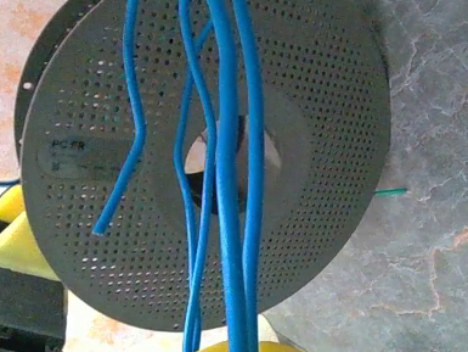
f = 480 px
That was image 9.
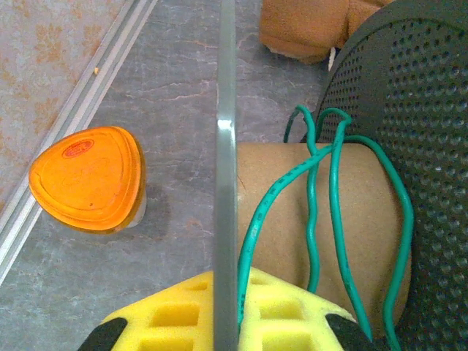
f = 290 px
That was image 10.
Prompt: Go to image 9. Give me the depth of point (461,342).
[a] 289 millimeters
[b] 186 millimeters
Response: a

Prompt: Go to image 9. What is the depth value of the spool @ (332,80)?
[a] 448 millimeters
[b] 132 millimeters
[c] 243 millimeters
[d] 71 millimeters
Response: c

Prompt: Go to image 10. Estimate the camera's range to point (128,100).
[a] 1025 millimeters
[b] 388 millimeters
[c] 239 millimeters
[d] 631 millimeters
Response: b

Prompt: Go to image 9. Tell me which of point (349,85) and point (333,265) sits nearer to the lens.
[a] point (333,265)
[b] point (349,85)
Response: b

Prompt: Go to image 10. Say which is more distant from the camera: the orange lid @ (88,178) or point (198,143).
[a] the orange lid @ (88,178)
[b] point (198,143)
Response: b

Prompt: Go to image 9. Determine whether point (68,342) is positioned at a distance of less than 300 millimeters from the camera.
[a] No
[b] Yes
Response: a

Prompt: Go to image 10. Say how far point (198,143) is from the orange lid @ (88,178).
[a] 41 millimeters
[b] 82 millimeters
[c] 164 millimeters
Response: c

